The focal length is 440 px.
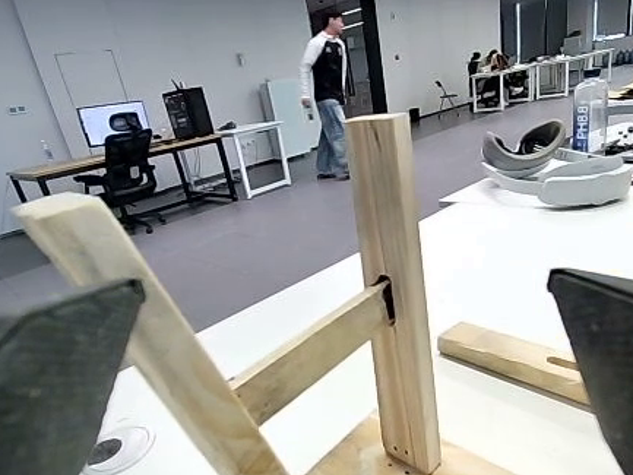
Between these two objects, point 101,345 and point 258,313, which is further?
point 258,313

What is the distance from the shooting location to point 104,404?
79 millimetres

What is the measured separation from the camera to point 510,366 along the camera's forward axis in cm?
35.1

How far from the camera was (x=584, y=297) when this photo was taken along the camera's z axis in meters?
0.085

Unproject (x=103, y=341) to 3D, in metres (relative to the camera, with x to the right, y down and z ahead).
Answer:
(-0.038, 0.018, 0.077)

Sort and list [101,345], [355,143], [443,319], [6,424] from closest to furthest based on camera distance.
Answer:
[6,424] → [101,345] → [355,143] → [443,319]

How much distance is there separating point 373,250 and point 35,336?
0.179 m

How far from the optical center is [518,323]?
441mm

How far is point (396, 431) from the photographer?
0.253 meters

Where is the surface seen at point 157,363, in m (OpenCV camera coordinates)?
(-0.049, 0.039, 0.133)

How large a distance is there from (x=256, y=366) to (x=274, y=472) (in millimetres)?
42

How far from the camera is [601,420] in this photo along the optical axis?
0.081 metres

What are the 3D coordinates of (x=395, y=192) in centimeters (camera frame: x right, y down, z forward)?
(3.7, -2.1, 20.9)

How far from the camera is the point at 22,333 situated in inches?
2.33

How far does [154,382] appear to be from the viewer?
5.39 inches

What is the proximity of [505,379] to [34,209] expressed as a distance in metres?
0.353

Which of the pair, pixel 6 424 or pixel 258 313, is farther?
pixel 258 313

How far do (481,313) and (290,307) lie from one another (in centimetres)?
22.3

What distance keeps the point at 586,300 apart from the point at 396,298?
0.143m

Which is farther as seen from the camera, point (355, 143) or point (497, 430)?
point (497, 430)

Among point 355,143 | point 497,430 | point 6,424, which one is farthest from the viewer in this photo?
point 497,430

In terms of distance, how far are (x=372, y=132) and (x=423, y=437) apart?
168mm

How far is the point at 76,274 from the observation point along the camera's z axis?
118 millimetres
